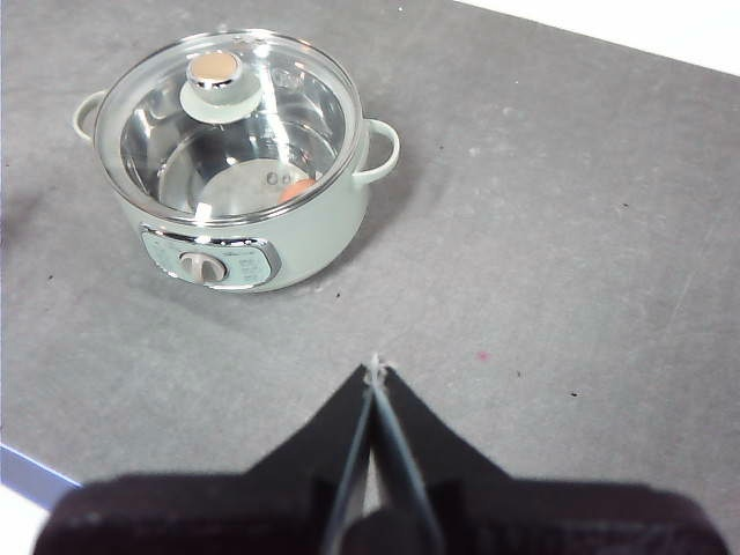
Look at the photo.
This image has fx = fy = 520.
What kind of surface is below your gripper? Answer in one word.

Table

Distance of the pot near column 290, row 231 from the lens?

45 centimeters.

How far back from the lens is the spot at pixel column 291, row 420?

It's roughly 48 centimeters from the lens.

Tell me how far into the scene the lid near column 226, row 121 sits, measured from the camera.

The depth is 44 centimeters.

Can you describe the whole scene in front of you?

A pale green electric pot with a clear lid and a dial on its front sits on a grey surface, with something orange visible inside it. My dark gripper fingers reach in from the bottom of the view. The rest of the surface is mostly bare, apart from a few small specks.

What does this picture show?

It shows a pale green electric cooking pot with a glass lid on a grey surface, with my gripper in the foreground.

